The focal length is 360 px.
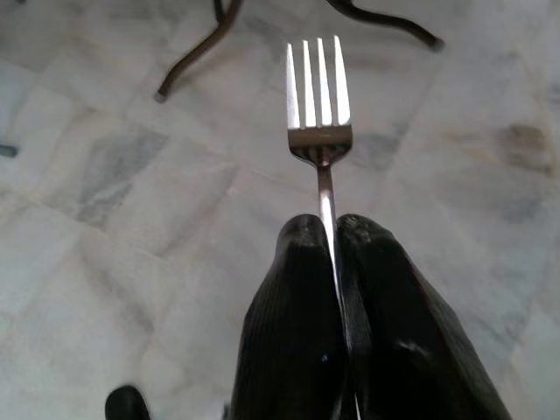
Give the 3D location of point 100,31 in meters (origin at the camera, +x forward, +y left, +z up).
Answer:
(0.920, 0.468, 0.456)

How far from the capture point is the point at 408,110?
800mm

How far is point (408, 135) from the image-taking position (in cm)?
77.9

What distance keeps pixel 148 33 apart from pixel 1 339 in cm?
78.4

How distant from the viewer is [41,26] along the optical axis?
37.47 inches

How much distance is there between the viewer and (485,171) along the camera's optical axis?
745 mm

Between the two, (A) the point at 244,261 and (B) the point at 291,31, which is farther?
(B) the point at 291,31

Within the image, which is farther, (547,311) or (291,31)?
(291,31)

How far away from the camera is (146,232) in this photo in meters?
0.761

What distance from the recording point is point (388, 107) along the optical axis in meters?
0.802

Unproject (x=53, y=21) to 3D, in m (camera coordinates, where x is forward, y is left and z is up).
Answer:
(0.951, 0.609, 0.499)

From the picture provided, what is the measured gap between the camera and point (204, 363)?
666mm

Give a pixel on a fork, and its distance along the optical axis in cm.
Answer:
[321, 138], 12.1 cm

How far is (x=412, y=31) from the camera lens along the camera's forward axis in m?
0.789

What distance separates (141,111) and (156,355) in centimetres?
55.8

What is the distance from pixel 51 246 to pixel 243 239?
44.7cm

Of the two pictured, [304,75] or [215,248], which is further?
[215,248]

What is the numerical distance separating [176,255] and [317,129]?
66.7 cm
